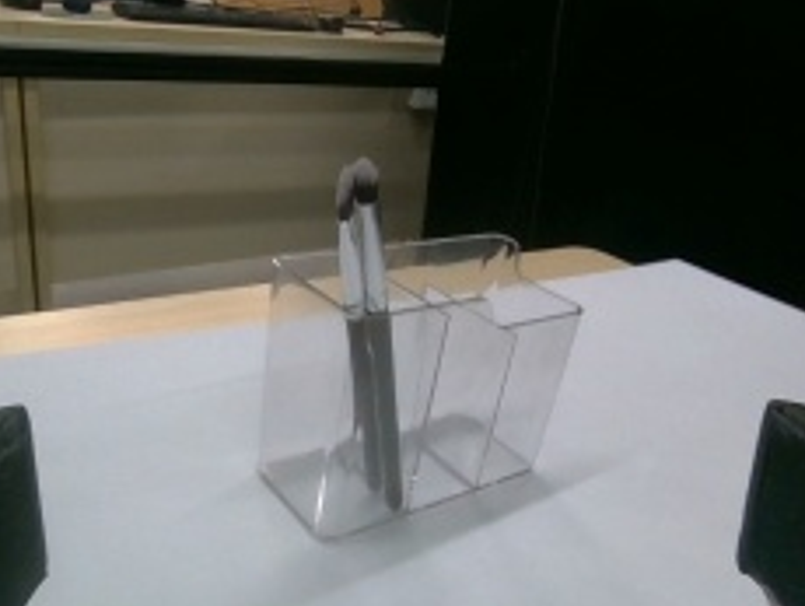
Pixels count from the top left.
<question>Quick check: width of the organizer, in meters?</question>
<answer>0.131 m or so.</answer>
<question>Estimate depth: the organizer. Report lengths in meters.</question>
<answer>Estimated at 0.288 m.</answer>
